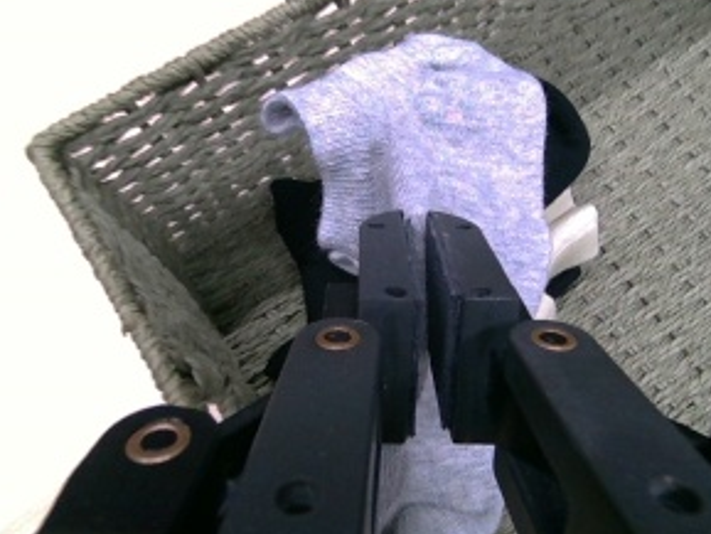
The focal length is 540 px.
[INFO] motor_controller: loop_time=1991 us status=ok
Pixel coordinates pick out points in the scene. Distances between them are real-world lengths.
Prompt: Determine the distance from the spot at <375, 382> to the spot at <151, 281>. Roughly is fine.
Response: About 5 in.

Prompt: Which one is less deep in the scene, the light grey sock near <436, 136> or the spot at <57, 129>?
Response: The light grey sock near <436, 136>.

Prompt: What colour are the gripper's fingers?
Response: The gripper's fingers are black.

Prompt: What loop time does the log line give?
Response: 1991 us

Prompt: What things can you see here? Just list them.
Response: A gripper, socks and a woven basket

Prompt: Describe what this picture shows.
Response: A black two-fingered gripper is positioned over a light sock lying on darker and white items in a woven basket.

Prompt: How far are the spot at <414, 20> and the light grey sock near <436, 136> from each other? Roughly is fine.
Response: About 4 in.

